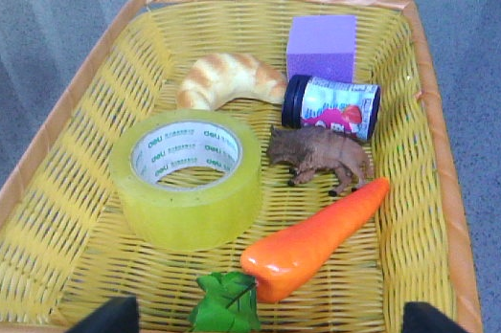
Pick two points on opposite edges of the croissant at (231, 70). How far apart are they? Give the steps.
Actual size ≈ 4.3 cm
Edges: (231, 54), (231, 100)
Size in pixels = 100 - 54 = 46 px
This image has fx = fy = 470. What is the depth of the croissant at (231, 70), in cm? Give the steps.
Depth = focal length × actual size / size in pixels = 470 × 4.3 / 46 = 43.9 cm
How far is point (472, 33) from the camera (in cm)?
54.6
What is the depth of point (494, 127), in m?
0.444
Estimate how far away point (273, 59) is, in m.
0.487
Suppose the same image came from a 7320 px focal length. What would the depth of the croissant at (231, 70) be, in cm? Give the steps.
Depth = focal length × actual size / size in pixels = 7320 × 4.3 / 46 = 684.3 cm
